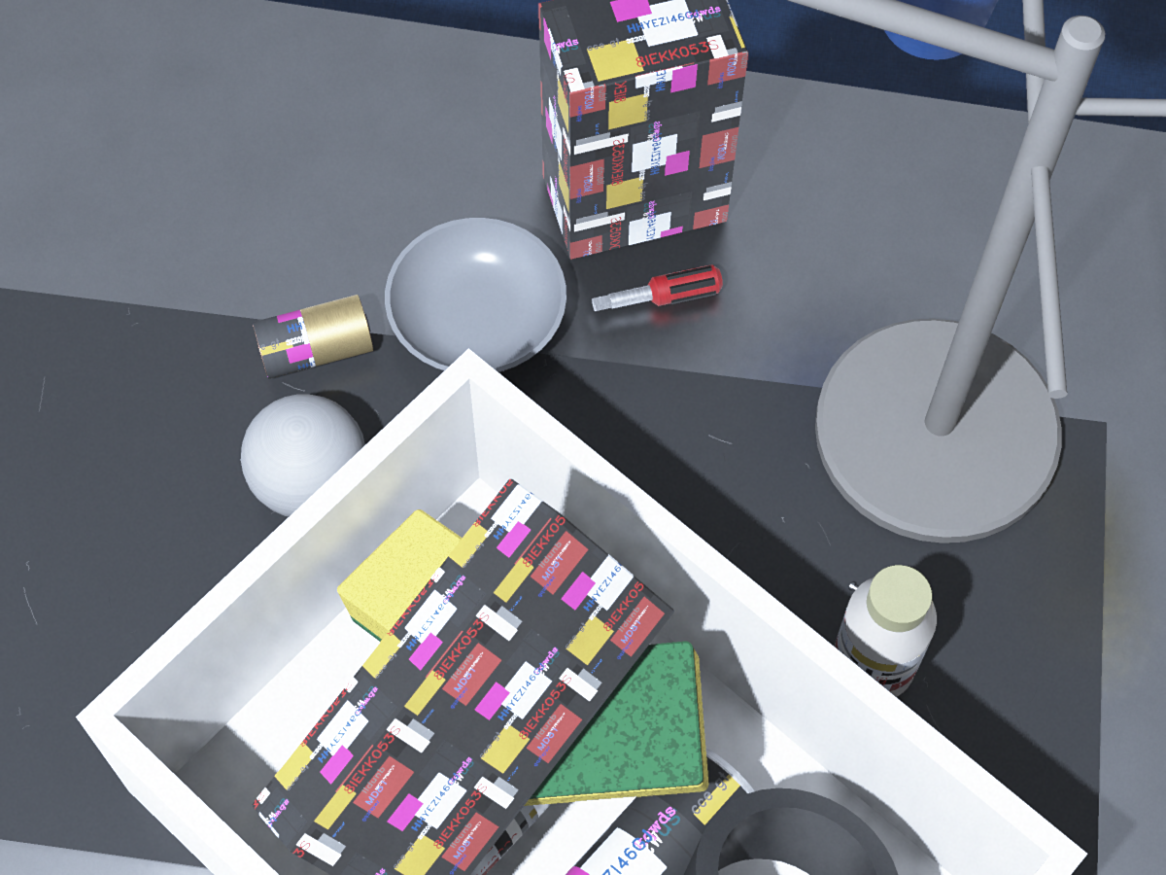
> The bottle at column 889, row 626 closer than the screwdriver at column 668, row 289?
Yes
> dist the point at column 419, row 199 to the bottle at column 889, row 626? Answer in inches.
Taking depth into account, the point at column 419, row 199 and the bottle at column 889, row 626 are 15.8in apart.
> does the camera sit more than 60in from the ball at column 297, row 449
No
> Can you tell if the box at column 465, row 699 is more than 15in away from the camera?
Yes
> When you look at this photo, can you tell me which of the two, the point at column 944, row 847 or the point at column 419, row 199, is positioned farther away from the camera that took it?
Of the point at column 944, row 847 and the point at column 419, row 199, the more remote from the camera is the point at column 419, row 199.
> distance camera the point at column 545, row 630
Answer in inches.
The camera is separated from the point at column 545, row 630 by 33.7in.
> Estimate the distance that separates the ball at column 297, row 449 and the screwdriver at column 668, row 289. Answer in inches.
The direct distance between the ball at column 297, row 449 and the screwdriver at column 668, row 289 works out to 9.4in.
